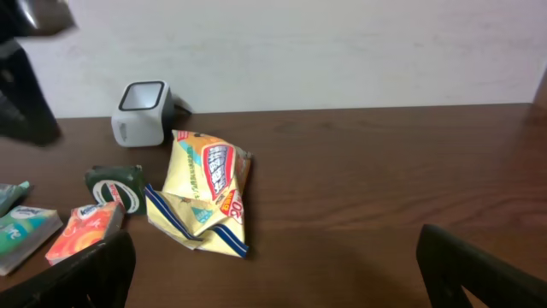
Check whether the width of the white barcode scanner is under 23 centimetres.
Yes
hey which is further back, the yellow snack bag or the white barcode scanner
The white barcode scanner
